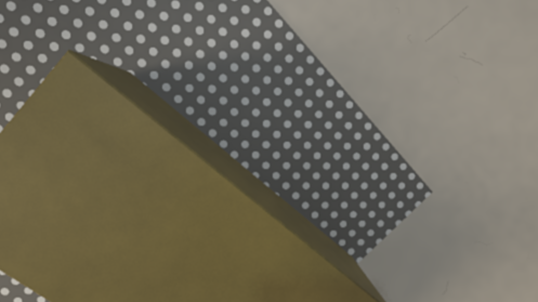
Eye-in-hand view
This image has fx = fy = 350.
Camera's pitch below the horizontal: 83 degrees
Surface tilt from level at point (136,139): 0 degrees
